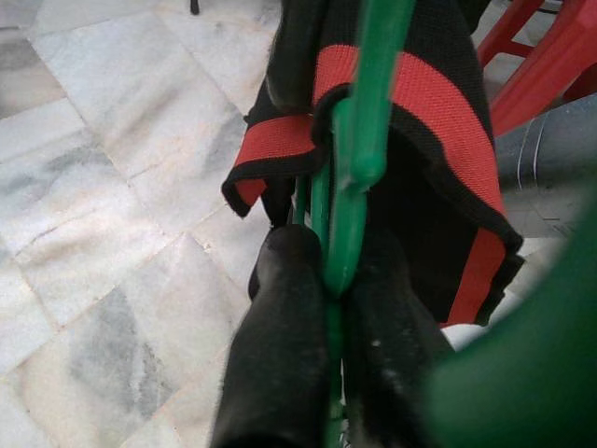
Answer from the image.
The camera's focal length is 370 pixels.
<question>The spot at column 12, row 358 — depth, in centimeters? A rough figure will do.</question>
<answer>That's 72 cm.</answer>
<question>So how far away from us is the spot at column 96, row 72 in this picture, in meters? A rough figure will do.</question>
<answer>Approximately 0.99 m.</answer>
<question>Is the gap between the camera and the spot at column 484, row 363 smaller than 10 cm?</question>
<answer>yes</answer>
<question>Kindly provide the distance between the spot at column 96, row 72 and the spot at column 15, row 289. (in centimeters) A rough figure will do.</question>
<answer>Around 58 cm.</answer>
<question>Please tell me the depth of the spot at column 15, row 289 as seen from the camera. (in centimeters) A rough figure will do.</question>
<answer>Somewhere near 77 cm.</answer>
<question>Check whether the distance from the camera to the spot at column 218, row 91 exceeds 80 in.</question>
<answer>no</answer>
